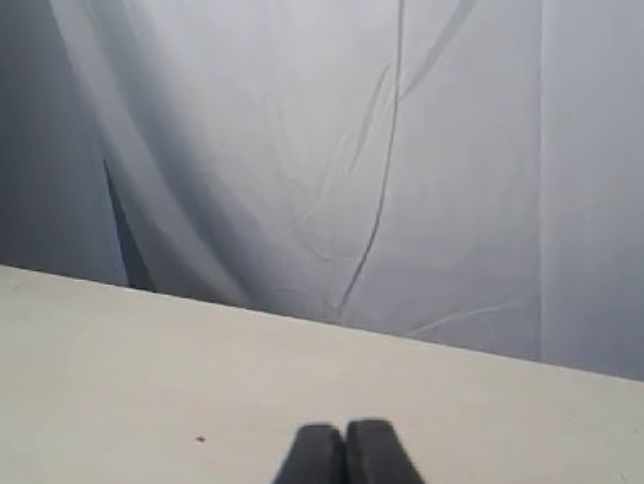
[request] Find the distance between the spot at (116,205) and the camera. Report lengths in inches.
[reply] About 47 inches
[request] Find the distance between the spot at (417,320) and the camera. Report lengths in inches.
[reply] About 36 inches
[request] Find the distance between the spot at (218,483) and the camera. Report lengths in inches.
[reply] About 22 inches
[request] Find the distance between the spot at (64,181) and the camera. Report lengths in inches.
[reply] About 51 inches
